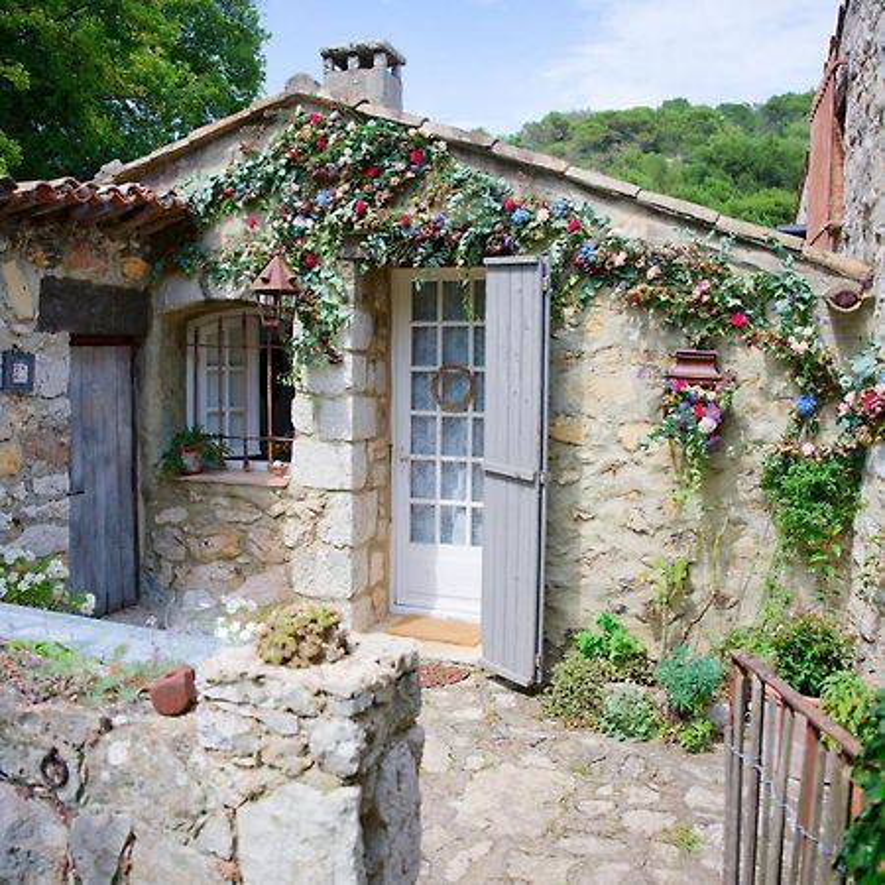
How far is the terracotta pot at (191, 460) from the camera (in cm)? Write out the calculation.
Edges: (190, 448), (190, 475)
Real size ≈ 19.1 cm
Size in the image = 475 - 448 = 27 px
Focal length ≈ 920 px
Depth = focal length × real size / size in the image = 920 × 19.1 / 27 = 650.8 cm
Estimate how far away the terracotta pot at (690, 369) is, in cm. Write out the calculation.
Edges: (666, 374), (721, 377)
Real size ≈ 31.2 cm
Size in the image = √((721 - 666)² + (377 - 374)²) = 55 px
Depth = focal length × real size / size in the image = 920 × 31.2 / 55 = 521.9 cm
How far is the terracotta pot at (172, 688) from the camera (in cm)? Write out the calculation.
Edges: (174, 667), (174, 717)
Real size ≈ 13.9 cm
Size in the image = 717 - 667 = 50 px
Depth = focal length × real size / size in the image = 920 × 13.9 / 50 = 255.8 cm
